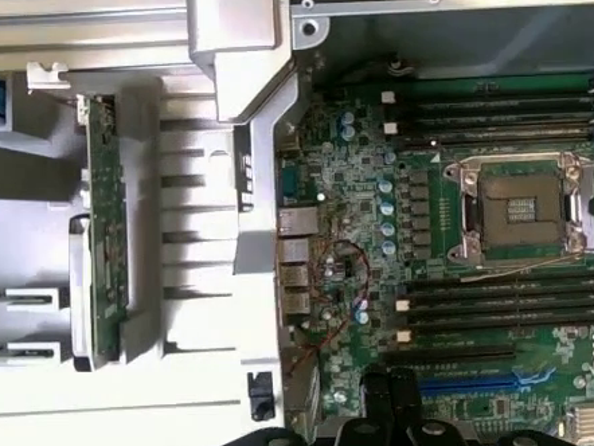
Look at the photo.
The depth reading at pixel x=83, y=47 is 391 mm.
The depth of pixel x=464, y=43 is 272 mm.
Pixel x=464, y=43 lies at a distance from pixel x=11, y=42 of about 319 mm.
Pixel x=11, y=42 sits 397 mm from the camera.
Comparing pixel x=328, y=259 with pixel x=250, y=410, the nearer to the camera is pixel x=250, y=410.
